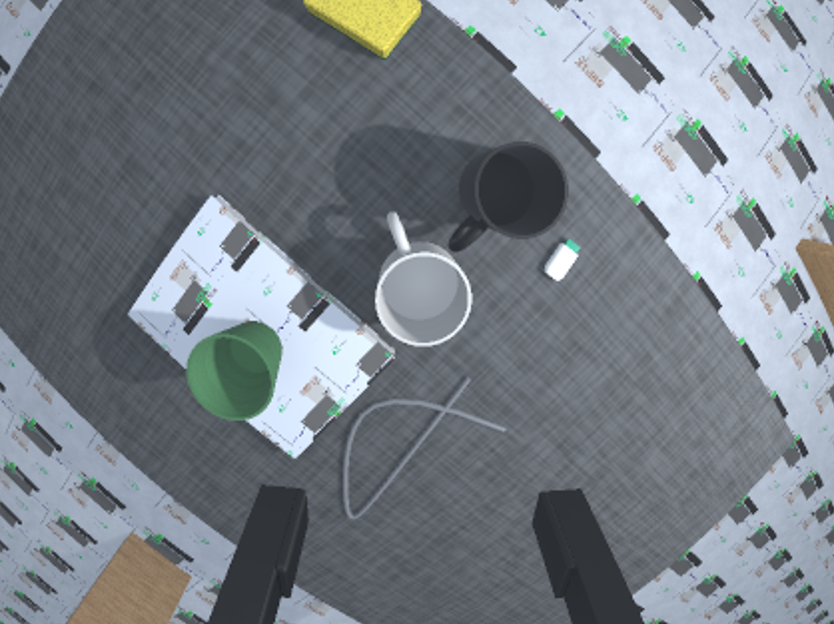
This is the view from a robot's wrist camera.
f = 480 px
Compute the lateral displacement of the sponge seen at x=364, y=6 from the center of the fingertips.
For the sponge seen at x=364, y=6: 4.0 centimetres to the left.
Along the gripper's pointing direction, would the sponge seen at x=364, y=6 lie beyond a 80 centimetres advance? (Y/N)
N
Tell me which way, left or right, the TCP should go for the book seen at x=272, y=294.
Should be left.
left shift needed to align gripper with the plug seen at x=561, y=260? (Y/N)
N
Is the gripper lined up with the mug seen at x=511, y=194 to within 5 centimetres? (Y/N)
N
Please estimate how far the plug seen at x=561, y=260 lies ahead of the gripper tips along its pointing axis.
Around 35.0 centimetres to go.
